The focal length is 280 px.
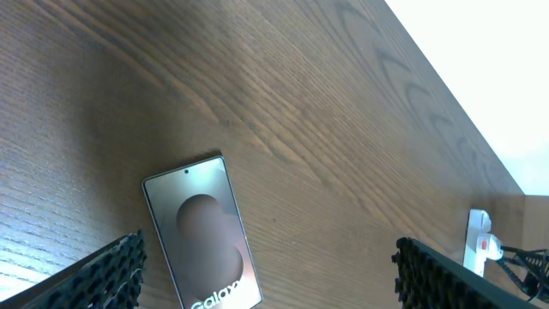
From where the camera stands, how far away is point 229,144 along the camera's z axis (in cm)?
29.2

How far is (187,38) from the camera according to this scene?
26.9 cm

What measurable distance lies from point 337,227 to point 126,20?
33.9 cm

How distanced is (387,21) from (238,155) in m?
0.38

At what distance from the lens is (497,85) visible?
1.888 feet

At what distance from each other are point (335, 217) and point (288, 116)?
6.12 inches

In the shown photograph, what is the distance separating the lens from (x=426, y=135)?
1.830 feet

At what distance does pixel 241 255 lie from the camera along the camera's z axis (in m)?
0.28

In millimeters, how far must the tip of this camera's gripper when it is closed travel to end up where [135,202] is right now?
184

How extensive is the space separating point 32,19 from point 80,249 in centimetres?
17.3

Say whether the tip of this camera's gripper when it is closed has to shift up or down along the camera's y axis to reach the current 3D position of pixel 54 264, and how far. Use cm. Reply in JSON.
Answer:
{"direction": "down", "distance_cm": 4.6}

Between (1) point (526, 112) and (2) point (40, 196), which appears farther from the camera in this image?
(1) point (526, 112)

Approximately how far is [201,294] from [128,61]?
8.60 inches

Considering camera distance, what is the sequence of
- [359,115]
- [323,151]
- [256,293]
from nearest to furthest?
[256,293], [323,151], [359,115]

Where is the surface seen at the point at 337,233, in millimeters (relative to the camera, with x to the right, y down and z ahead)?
(84, 108, 386)

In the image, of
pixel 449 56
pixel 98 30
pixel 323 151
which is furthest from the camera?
pixel 449 56

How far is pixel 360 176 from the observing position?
422 mm

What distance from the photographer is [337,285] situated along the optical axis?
381mm

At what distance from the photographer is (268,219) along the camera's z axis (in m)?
0.32

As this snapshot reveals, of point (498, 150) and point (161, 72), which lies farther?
point (498, 150)

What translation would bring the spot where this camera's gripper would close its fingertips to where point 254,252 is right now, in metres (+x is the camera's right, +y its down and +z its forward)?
(-0.023, 0.073, 0.209)

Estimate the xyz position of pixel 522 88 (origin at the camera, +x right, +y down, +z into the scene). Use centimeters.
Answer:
(50.3, -13.6, 56.4)

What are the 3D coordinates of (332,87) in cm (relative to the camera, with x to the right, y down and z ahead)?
(7.8, -9.6, 39.2)

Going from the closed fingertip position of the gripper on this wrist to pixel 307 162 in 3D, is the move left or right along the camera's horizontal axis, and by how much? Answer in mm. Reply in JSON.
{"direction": "right", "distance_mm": 40}

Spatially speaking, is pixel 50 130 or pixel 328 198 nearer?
pixel 50 130

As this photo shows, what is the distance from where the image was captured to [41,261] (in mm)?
197

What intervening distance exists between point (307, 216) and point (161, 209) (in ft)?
0.59
